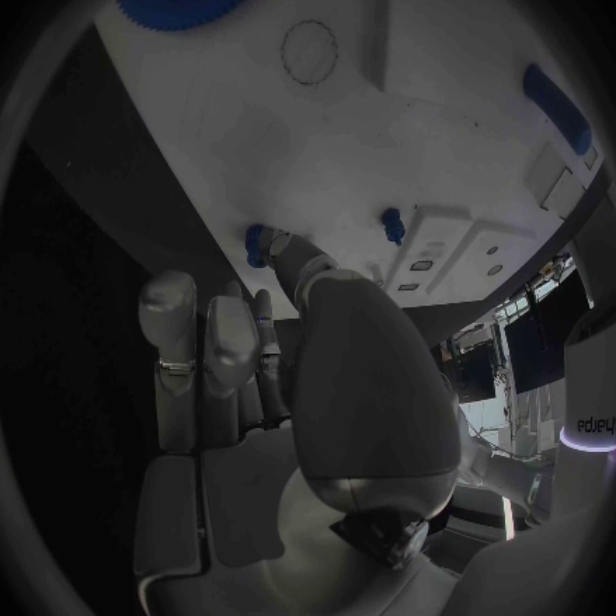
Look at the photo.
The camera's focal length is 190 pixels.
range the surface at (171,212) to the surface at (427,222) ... 7.4 inches
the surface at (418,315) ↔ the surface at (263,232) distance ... 11.4 inches
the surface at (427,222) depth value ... 4.8 inches
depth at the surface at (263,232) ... 5.0 inches
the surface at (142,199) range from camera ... 3.7 inches
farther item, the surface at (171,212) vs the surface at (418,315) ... the surface at (418,315)
